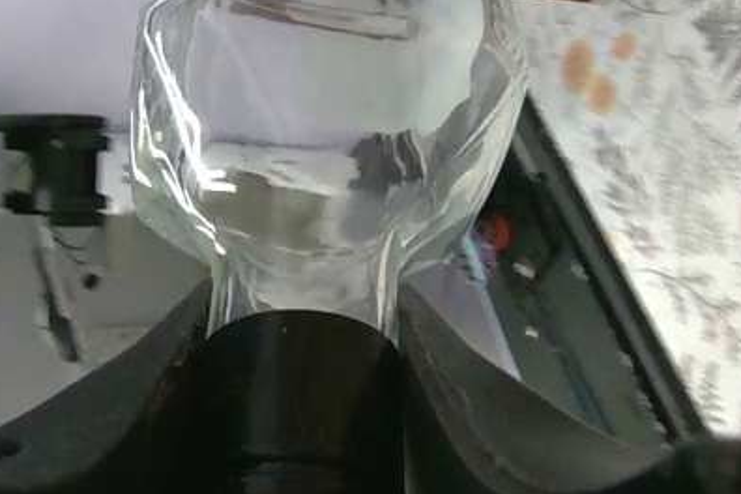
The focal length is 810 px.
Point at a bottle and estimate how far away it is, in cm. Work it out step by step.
Position in the image: (332, 87)
Endpoints: (143, 20), (513, 36)
Span in the image = sqrt((513 - 143)^2 + (36 - 20)^2) = 370 px
True span: about 6.1 cm
Distance = focal length * true span / span in the image = 810 * 6.1 / 370 = 13.4 cm
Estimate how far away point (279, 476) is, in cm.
9.8
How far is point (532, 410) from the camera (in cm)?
8.2
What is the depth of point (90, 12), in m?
0.89
